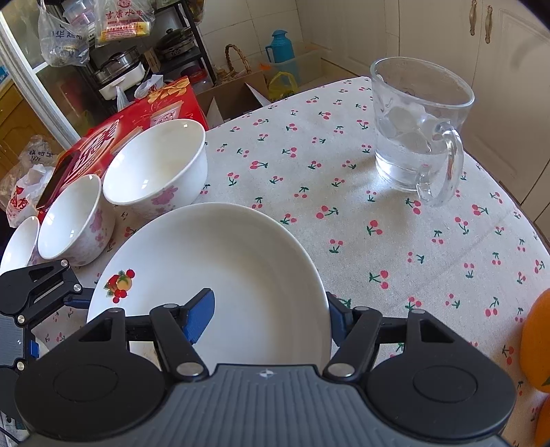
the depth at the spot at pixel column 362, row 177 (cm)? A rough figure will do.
22 centimeters
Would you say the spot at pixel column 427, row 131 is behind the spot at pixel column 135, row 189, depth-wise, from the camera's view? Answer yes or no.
No
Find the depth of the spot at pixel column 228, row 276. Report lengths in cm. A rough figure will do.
16 centimeters
